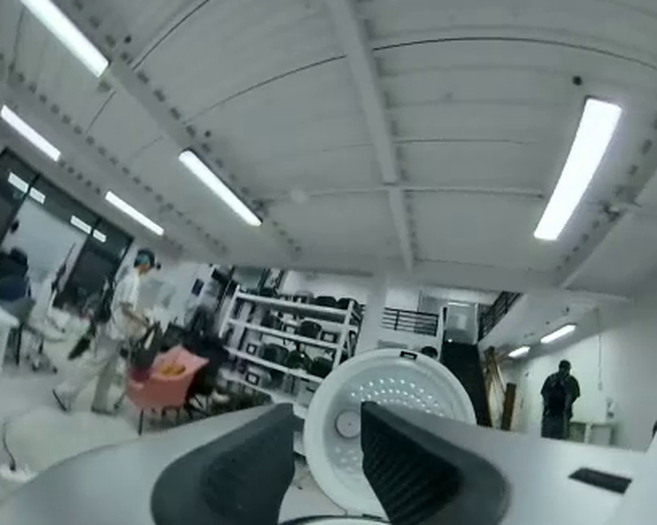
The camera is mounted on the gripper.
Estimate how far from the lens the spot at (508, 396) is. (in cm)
About 314.5 cm.

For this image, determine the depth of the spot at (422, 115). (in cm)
The depth is 150.2 cm.

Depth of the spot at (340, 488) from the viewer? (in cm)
Estimated at 26.3 cm.

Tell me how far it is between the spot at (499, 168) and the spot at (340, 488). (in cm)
Around 217.5 cm, point to point.

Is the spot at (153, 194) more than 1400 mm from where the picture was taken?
yes

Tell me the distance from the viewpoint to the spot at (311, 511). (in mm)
The spot at (311, 511) sits about 1254 mm away.

